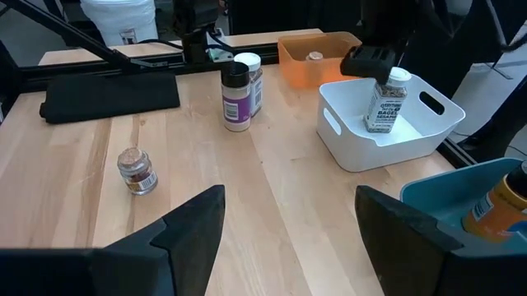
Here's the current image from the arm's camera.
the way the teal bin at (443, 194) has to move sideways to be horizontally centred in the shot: left.
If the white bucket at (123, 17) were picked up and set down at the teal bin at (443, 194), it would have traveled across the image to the right.
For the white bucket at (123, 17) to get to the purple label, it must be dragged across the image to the right.
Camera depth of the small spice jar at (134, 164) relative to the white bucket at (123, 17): closer.
